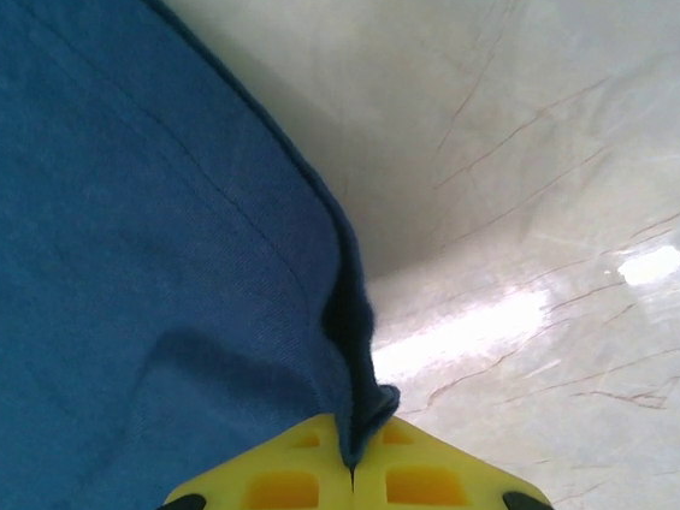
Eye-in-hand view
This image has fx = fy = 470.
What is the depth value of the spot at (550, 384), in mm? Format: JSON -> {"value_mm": 121}
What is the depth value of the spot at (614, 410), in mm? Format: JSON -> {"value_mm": 121}
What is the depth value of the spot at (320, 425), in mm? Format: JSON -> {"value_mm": 84}
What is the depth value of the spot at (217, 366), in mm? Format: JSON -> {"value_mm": 138}
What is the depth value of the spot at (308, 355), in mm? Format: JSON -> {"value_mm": 128}
